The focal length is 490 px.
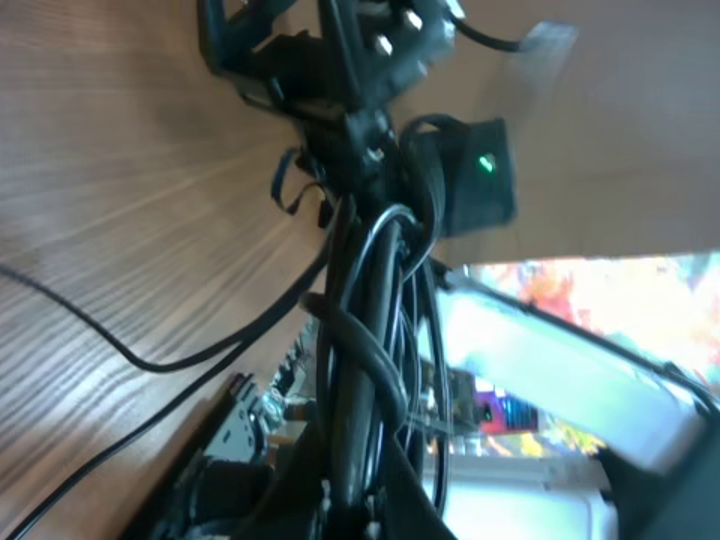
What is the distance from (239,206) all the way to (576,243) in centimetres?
55.1

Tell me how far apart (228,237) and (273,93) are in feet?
1.024

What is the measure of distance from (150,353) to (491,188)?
30.9 cm

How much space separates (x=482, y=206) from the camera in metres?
0.306

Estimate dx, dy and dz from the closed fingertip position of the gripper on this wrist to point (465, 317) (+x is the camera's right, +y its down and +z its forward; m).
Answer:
(0.071, -0.003, 0.223)

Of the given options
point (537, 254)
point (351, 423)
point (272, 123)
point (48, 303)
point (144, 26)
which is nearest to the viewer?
point (351, 423)

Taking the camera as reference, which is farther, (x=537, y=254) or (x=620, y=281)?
(x=620, y=281)

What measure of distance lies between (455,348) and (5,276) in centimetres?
28.7

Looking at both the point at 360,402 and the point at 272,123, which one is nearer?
the point at 360,402

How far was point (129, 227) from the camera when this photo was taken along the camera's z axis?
1.301 feet

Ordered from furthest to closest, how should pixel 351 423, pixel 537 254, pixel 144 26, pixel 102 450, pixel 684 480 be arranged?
1. pixel 537 254
2. pixel 144 26
3. pixel 102 450
4. pixel 684 480
5. pixel 351 423

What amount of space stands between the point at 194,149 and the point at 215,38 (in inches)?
9.34

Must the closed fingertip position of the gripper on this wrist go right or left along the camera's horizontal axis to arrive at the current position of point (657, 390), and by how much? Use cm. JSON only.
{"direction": "right", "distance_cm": 18.6}

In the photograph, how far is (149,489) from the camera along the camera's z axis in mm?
403

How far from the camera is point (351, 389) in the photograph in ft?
0.275

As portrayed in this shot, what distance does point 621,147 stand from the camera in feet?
2.413

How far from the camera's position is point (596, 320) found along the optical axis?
7.347 ft

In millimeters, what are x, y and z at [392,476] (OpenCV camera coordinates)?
(5, 29, 69)

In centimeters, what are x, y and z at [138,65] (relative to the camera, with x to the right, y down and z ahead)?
(-19.2, -17.8, 41.6)

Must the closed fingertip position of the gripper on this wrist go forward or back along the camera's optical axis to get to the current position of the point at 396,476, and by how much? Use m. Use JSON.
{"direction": "back", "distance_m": 0.026}

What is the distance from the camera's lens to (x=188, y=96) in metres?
0.486

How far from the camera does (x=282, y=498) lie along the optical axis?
0.063m

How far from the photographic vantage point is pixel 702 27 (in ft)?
2.158

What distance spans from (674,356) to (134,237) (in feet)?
7.919

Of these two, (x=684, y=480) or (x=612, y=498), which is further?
(x=612, y=498)

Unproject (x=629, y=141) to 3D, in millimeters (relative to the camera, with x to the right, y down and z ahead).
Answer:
(403, -192, 730)

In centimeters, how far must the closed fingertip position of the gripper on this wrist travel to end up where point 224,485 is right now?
36.7
